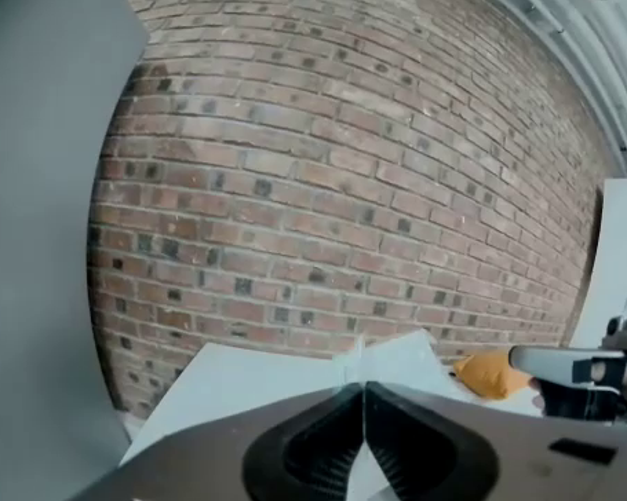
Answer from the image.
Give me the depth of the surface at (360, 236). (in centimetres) 51.7 cm
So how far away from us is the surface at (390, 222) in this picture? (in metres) 0.519 m
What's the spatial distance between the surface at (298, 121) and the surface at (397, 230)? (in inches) 14.6 in
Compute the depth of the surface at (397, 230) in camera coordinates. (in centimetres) 52.2 cm
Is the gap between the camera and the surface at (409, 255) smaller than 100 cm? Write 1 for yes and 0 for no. 1
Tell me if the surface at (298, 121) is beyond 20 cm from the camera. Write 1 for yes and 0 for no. 1
